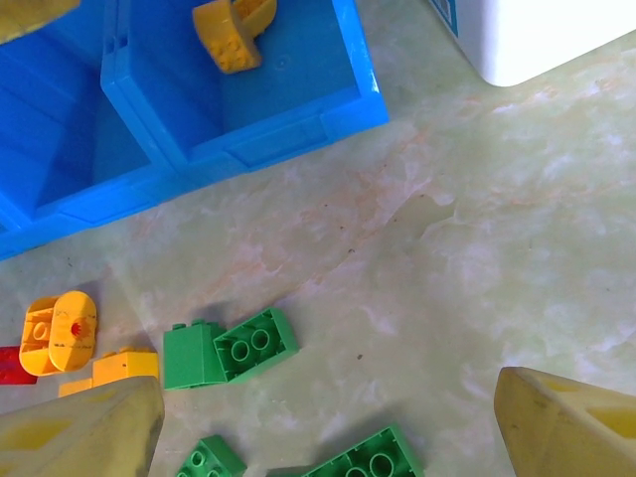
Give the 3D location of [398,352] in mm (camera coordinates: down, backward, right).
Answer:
(71, -243, 49)

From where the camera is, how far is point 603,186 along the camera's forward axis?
0.232 metres

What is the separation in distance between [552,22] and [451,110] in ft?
0.258

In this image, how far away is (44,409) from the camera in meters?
0.073

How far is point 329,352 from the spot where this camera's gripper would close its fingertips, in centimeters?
16.9

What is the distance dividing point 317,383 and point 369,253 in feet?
0.305

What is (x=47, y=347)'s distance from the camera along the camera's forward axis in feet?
0.956

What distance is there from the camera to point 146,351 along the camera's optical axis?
0.971ft

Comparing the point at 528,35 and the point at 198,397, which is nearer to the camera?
the point at 528,35

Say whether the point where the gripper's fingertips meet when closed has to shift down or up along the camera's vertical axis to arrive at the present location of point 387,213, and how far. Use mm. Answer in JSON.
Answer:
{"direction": "up", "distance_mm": 55}

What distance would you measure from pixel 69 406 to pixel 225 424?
8.47 inches

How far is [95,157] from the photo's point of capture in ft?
1.284

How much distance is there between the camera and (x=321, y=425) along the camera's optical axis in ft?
0.804

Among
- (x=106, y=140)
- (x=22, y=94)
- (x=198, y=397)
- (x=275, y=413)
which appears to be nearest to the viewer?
(x=275, y=413)

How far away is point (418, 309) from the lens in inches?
9.72

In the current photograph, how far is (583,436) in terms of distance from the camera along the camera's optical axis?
2.47 inches

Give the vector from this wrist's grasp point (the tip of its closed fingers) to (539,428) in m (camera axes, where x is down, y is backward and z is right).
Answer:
(0.001, 0.017, 0.041)

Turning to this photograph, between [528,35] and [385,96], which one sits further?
[385,96]

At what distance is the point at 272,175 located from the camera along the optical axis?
12.45 inches

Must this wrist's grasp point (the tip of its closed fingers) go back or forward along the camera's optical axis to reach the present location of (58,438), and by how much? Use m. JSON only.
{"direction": "back", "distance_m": 0.028}

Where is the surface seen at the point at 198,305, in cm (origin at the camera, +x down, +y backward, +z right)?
(5.2, -30.2, -9.6)

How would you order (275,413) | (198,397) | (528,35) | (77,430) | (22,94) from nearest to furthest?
(77,430) < (528,35) < (275,413) < (198,397) < (22,94)

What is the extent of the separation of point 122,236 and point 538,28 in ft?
1.160

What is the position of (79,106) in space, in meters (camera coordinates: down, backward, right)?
(-0.136, -0.394, -0.249)

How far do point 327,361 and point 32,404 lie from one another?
269mm

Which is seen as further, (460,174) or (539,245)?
(460,174)

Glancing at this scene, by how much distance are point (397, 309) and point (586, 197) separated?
134mm
